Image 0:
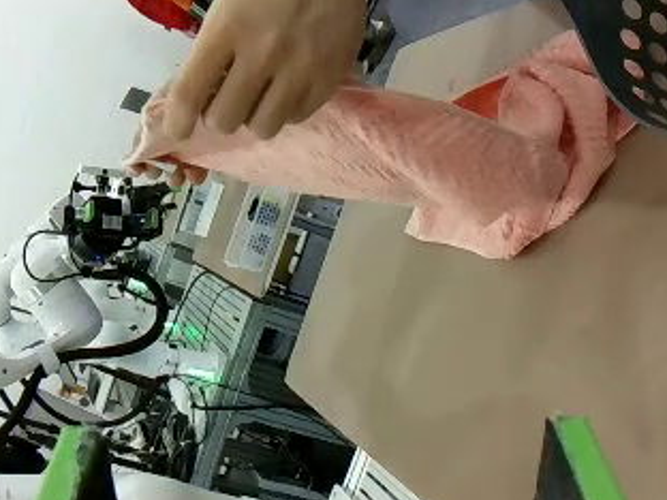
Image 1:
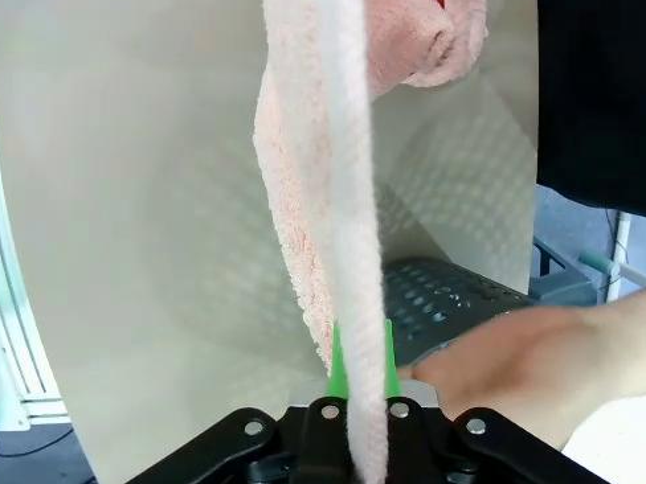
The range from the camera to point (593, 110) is 43.0 cm.
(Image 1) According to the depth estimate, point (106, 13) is 38.4 cm from the camera.
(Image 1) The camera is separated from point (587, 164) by 46.3 cm.
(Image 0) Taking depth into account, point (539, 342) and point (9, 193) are 416.4 cm apart.
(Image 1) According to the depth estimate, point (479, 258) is 55.8 cm from the camera.
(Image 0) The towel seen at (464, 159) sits 60.9 cm from the camera.
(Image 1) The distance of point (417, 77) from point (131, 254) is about 33.1 cm.
